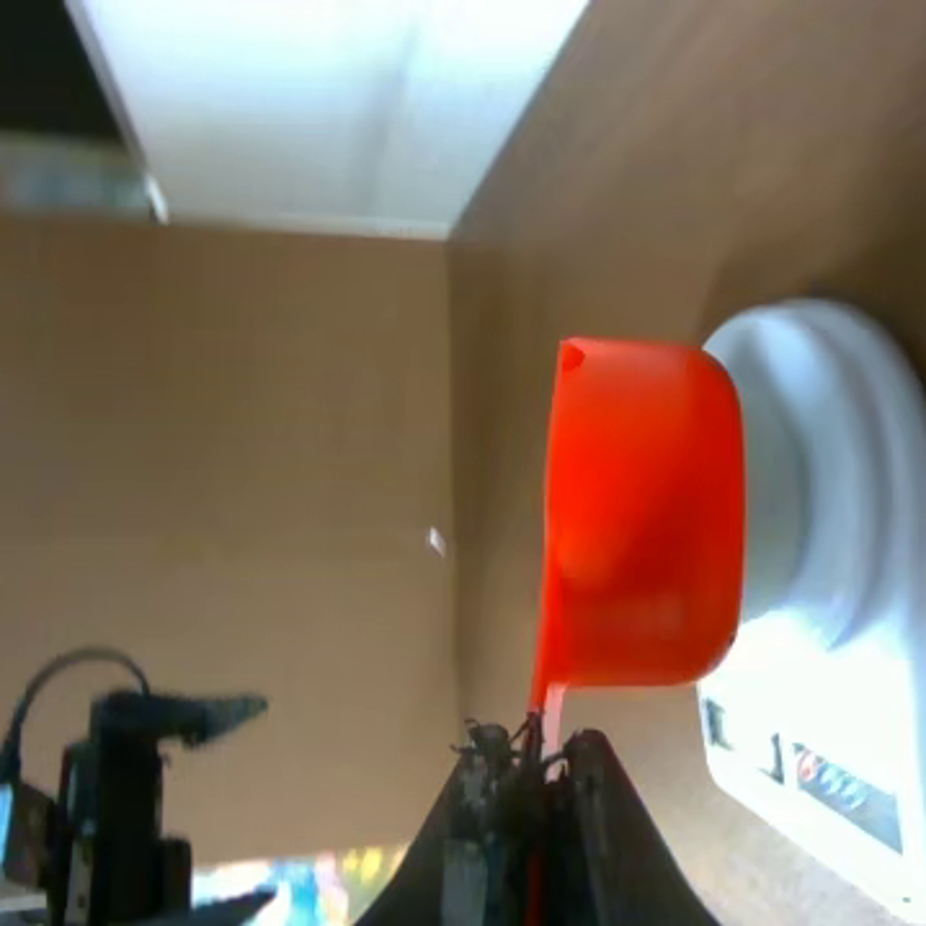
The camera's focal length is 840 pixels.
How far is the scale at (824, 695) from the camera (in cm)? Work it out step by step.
Actual size ≈ 22.3 cm
Edge pixels: (813, 300), (826, 864)
Apparent size = √((826 - 813)² + (864 - 300)²) = 564 px
Depth = focal length · actual size / apparent size = 840 · 22.3 / 564 = 33.2 cm
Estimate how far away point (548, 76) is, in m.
0.727
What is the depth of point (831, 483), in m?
0.290
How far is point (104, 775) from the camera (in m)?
0.423
